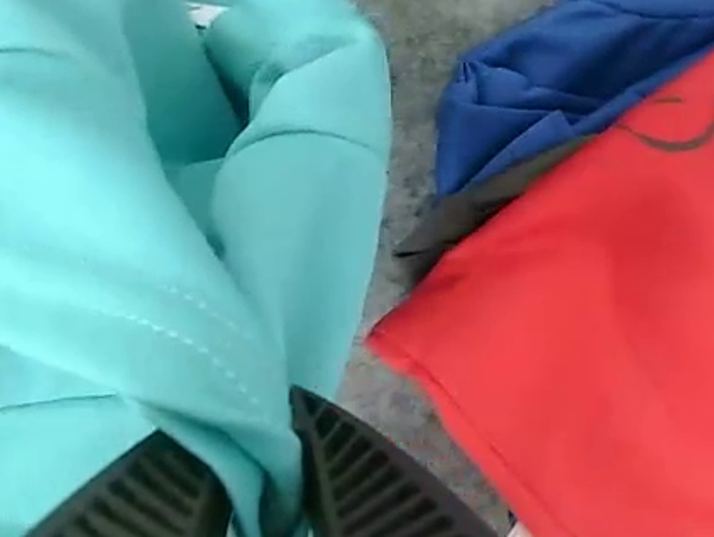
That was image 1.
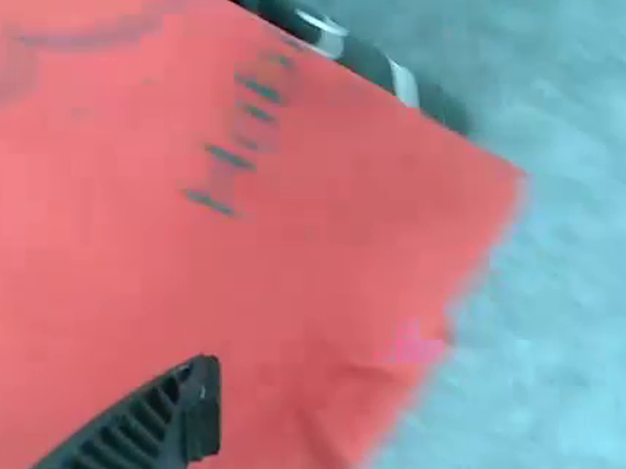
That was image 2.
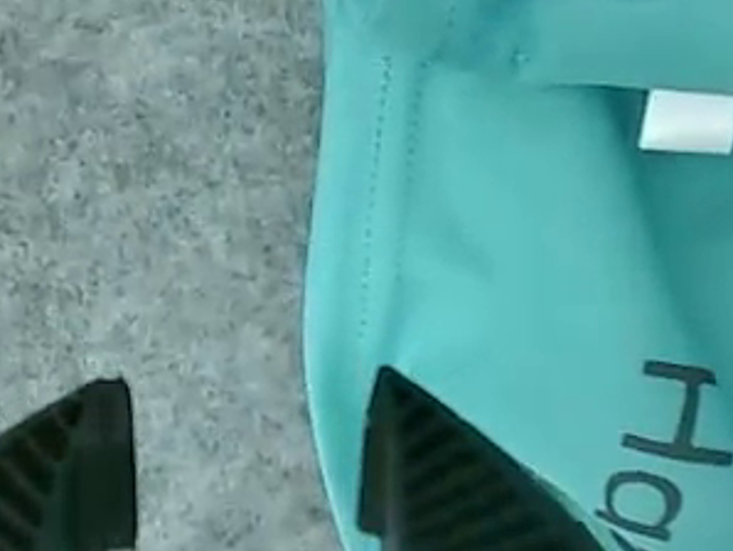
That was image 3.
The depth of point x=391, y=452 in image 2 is 0.267 m.
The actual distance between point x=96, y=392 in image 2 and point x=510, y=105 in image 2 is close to 0.193 m.
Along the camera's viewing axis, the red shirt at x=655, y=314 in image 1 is 0.201 m out.
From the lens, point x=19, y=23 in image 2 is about 0.174 m away.
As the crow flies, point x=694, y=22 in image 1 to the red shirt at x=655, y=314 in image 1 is 0.096 m.
